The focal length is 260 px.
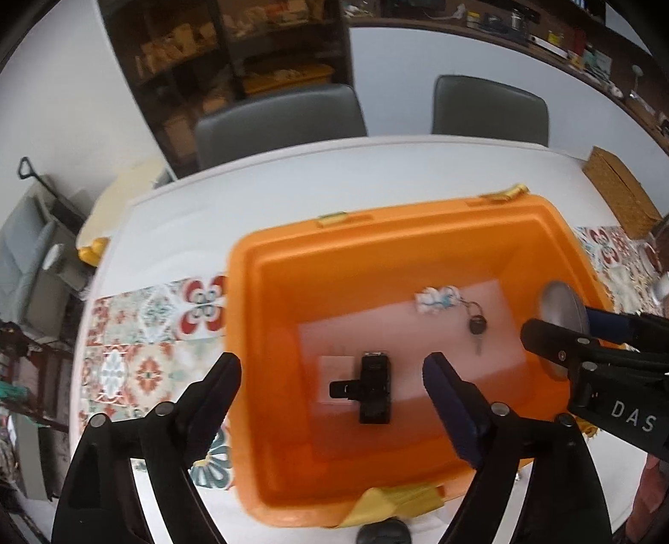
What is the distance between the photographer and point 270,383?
0.512 ft

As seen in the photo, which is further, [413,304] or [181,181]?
[181,181]

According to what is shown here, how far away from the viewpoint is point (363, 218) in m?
0.189

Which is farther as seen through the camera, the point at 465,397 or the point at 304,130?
the point at 304,130

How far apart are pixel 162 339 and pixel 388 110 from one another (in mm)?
1000

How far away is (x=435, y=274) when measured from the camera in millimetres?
249

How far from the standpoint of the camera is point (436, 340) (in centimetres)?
26.5

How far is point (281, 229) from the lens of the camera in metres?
0.190

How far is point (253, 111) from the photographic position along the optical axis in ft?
1.548

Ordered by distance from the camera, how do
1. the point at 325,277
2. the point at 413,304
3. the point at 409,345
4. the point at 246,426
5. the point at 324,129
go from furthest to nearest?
the point at 324,129 → the point at 413,304 → the point at 409,345 → the point at 325,277 → the point at 246,426

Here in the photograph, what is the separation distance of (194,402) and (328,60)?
1.319 meters

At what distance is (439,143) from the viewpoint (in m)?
0.493

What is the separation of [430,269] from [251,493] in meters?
0.229

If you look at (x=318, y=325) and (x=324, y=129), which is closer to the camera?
(x=318, y=325)

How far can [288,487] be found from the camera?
0.120m

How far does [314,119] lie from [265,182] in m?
0.183

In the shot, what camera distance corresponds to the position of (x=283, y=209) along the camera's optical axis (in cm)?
41.3

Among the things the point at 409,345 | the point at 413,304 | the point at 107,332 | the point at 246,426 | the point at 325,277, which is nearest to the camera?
the point at 246,426

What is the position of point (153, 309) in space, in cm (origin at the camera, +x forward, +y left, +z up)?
(33.6, 28.1, -5.5)

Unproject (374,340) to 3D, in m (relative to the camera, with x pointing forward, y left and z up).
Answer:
(0.273, -0.043, -0.073)

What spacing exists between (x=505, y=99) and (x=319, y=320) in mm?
693

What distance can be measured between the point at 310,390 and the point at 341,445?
0.065 meters

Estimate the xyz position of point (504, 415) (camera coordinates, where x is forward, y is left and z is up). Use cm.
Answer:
(6.5, -5.8, -4.7)
